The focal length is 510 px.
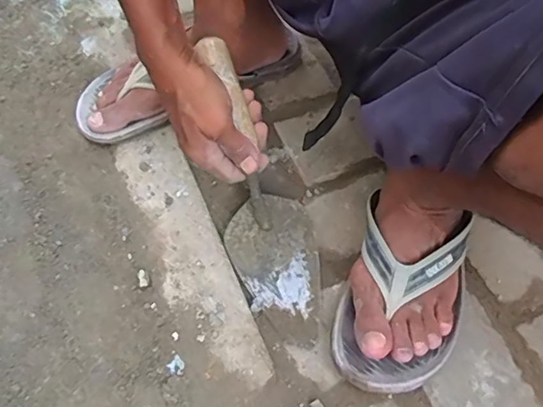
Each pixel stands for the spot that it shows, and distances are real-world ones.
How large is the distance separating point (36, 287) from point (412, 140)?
0.391 meters

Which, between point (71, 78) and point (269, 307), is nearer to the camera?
point (269, 307)

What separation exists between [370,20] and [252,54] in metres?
0.199

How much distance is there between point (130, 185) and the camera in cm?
56.6

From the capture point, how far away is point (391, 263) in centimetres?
46.0

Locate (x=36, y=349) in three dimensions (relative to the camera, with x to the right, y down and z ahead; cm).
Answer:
(-21.3, 13.3, 46.5)

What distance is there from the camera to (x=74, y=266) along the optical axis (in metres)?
0.515

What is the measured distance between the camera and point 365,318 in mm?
449

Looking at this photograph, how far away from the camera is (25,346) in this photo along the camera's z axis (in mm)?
466

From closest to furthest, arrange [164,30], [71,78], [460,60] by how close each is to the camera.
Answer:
1. [460,60]
2. [164,30]
3. [71,78]

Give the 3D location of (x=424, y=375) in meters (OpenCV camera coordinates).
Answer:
(0.132, 0.149, 0.444)

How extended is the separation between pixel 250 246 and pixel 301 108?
200 mm

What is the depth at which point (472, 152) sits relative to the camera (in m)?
0.281

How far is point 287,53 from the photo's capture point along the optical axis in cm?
63.6

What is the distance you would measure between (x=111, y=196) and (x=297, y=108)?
0.243 metres

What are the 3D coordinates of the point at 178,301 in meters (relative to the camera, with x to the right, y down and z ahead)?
(-0.090, 0.095, 0.496)

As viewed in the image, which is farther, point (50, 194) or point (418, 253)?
point (50, 194)

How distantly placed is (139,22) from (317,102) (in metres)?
0.271

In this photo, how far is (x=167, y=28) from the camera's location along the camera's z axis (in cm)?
42.3

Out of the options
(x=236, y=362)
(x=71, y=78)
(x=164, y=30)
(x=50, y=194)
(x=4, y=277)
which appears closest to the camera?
(x=164, y=30)

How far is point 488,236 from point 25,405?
18.47 inches

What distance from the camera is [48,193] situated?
0.567 m

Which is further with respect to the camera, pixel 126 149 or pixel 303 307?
pixel 126 149
